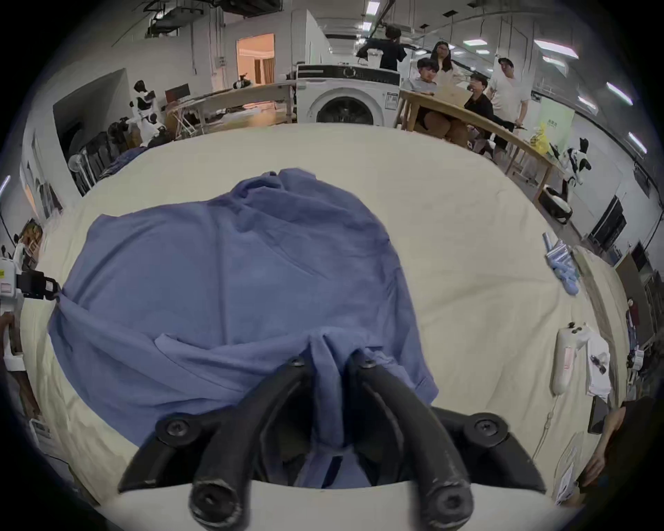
camera to the spot at [433, 219] distance pls
Use cm. Reply in plain English. -> From the lens, the spot at [433, 219] is about 26.8 centimetres away.
How far back from the lens is the spot at [274, 199]? Use cm. Reply in plain English. -> The distance between the lens and the spot at [274, 199] is 21.0 centimetres.
What distance is the spot at [400, 325] from the camera at? Use cm. Reply in plain English. -> Along the camera's viewing axis, the spot at [400, 325] is 15.7 centimetres out.
Which object, the spot at [270, 318] or the spot at [326, 251], has more distance to the camera? Reply in plain English. -> When the spot at [270, 318] and the spot at [326, 251] are compared by camera distance, the farther is the spot at [326, 251].
Distance of the spot at [433, 219] relative to the spot at [392, 269]? Use cm. Reply in plain English. -> The spot at [392, 269] and the spot at [433, 219] are 14.3 centimetres apart.
Estimate how far the spot at [464, 213] lies from the spot at [400, 325] in the physical scene. Use cm. Reply in plain English. -> A straight line from the spot at [400, 325] to the spot at [464, 213] would be 26.6 centimetres long.
